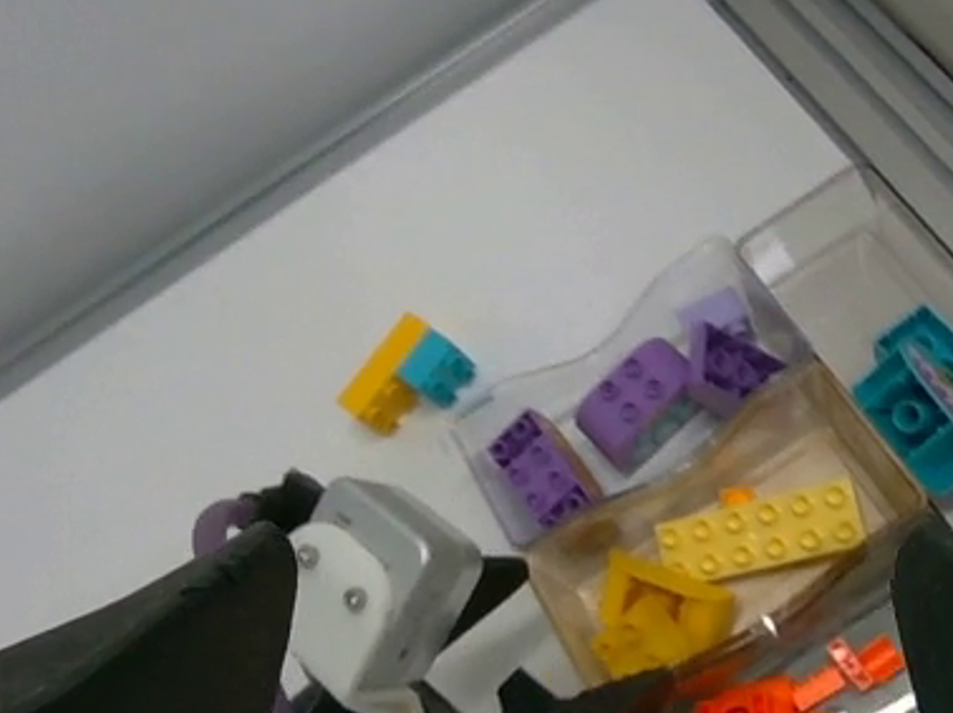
Prompt: Cropping steadily from the right border, which object starts losing pixels first: the yellow lego located at <770, 532> or the purple brick located at <550, 482>?
Response: the yellow lego

Prompt: If the gripper were directly over the yellow lego located at <770, 532> but should be over the purple brick located at <550, 482>, which way should it shift to correct the error, right or left?
Response: left

Prompt: Once the picture is rotated 180 degrees, which would have the smaller top-origin y pixel value, the purple lego located at <639, 406> or the yellow lego located at <770, 532>?
Response: the yellow lego

